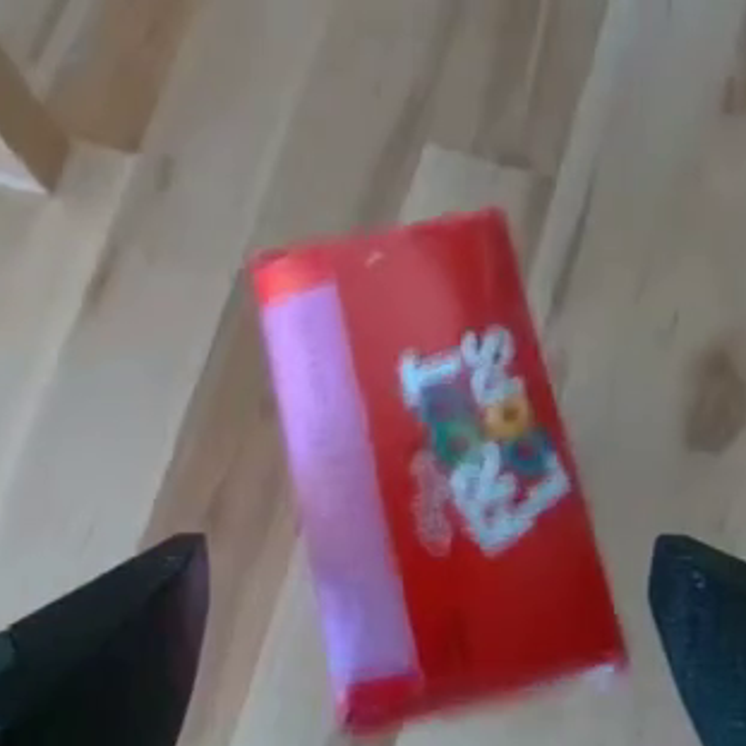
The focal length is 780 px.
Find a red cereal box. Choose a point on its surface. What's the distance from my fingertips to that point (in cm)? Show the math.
Where the fingertips would meet: pixel (442, 574), depth ≈ 11.0 cm
Red cereal box: pixel (456, 572), depth ≈ 10.5 cm
Ahead = object depth − fingertip depth = 10.5 − 11.0 = -0.5 cm
Right of the fingertips ≈ 0.2 cm
Down from the fingertips ≈ -0.1 cm
Total distance = √(ahead² + right² + down²) = √((-0.5)² + 0.2² + (-0.1)²) = 0.5 cm
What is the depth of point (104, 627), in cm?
7.4
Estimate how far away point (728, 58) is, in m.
0.255
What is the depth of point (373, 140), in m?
0.252
